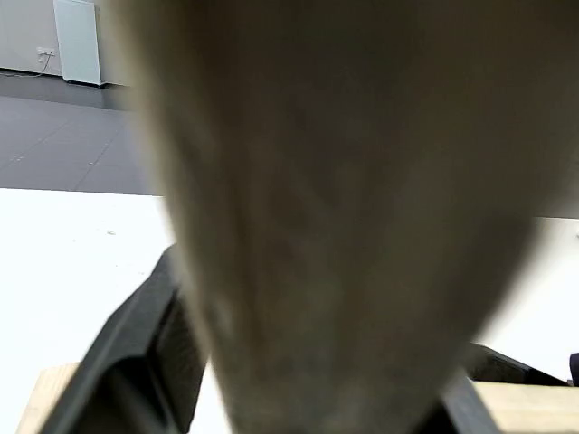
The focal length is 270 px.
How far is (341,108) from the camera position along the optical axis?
0.160 feet

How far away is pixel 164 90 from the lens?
5.2 centimetres

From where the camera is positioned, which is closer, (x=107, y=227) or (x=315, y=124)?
(x=315, y=124)

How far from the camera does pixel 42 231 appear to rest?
0.947 ft

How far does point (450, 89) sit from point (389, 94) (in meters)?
0.012

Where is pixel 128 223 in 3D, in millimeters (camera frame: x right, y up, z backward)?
(-186, 2, -333)

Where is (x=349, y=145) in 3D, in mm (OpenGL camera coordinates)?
(12, 15, -50)

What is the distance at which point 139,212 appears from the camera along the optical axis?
1.179 feet

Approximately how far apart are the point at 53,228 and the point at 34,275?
0.255ft

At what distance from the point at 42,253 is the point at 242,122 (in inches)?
12.26

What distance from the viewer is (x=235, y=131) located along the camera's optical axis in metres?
0.050

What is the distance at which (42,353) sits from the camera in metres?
0.184

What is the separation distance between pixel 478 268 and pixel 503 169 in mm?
20

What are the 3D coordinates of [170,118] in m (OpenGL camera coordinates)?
(-0.021, 0.020, -0.052)

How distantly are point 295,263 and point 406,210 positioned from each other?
2.3cm

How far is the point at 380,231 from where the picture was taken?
0.052m

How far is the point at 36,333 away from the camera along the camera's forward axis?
195 millimetres

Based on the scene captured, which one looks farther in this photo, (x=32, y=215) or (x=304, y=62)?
(x=32, y=215)

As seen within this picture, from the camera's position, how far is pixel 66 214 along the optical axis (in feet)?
1.051

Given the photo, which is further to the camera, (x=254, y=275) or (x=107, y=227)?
(x=107, y=227)
